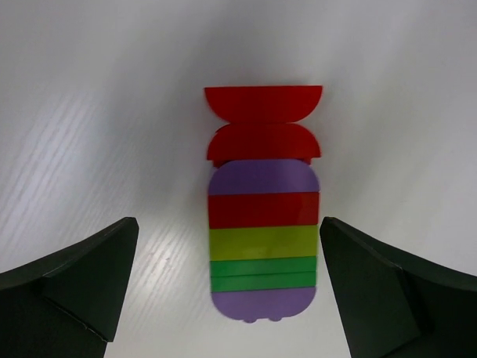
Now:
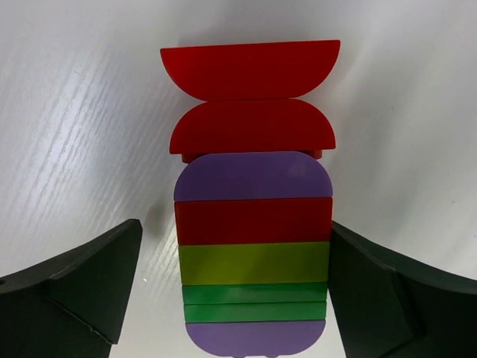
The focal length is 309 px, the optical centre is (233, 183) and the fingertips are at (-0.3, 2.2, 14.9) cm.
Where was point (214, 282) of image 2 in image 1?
[234, 258]
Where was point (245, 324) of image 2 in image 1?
[256, 292]
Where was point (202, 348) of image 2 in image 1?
[222, 312]
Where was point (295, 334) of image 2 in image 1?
[293, 299]
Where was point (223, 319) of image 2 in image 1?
[239, 288]
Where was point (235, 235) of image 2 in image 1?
[251, 220]
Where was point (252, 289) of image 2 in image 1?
[262, 263]
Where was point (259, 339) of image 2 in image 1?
[266, 304]
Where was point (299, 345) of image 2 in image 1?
[297, 308]
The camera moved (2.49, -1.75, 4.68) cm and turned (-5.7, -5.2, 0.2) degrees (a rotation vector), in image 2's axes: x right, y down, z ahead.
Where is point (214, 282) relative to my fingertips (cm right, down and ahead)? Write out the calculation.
Same point in image 1: (234, 258)
Lens distortion: small
With the camera's turn undone = (234, 258) rotated by (5.7, 5.2, -0.2) degrees = (262, 226)
Disparity in y = 226 - 282 = -56 px
Pixels from centre = 226 - 183 = 43 px
Depth = (focal length * move down - pixels from centre * move ahead) / disparity = (309 * (-1.75) - 43 * 4.68) / (-56) = (-540.75 - 201.24) / (-56) = -741.99 / (-56) = 13.2 cm
Right of the camera = (x - centre x) * depth / focal length = (214 - 233) * 13.2 / 309 = -0.8 cm
Down from the camera = (y - centre y) * depth / focal length = (282 - 183) * 13.2 / 309 = 4.2 cm
From the fingertips = (right, down, depth) - fingertips = (-0.8, 4.2, 13.2) - (-0.3, 2.2, 14.9) = (-0.5, 2.0, -1.7) cm
Between the fingers? maybe
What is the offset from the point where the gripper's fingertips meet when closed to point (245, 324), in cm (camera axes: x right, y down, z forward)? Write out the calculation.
Same point in image 1: (256, 292)
Lens distortion: small
With the camera's turn undone = (256, 292) rotated by (5.7, 5.2, -0.2) degrees = (284, 259)
Disparity in y = 259 - 324 = -65 px
Pixels from centre = 259 - 183 = 76 px
Depth = (focal length * move down - pixels from centre * move ahead) / disparity = (309 * (-1.75) - 76 * 4.68) / (-65) = (-540.75 - 355.68) / (-65) = -896.43 / (-65) = 13.8 cm
Right of the camera = (x - centre x) * depth / focal length = (245 - 233) * 13.8 / 309 = 0.5 cm
Down from the camera = (y - centre y) * depth / focal length = (324 - 183) * 13.8 / 309 = 6.3 cm
From the fingertips = (right, down, depth) - fingertips = (0.5, 6.3, 13.8) - (-0.3, 2.2, 14.9) = (0.8, 4.1, -1.1) cm
Between the fingers? no
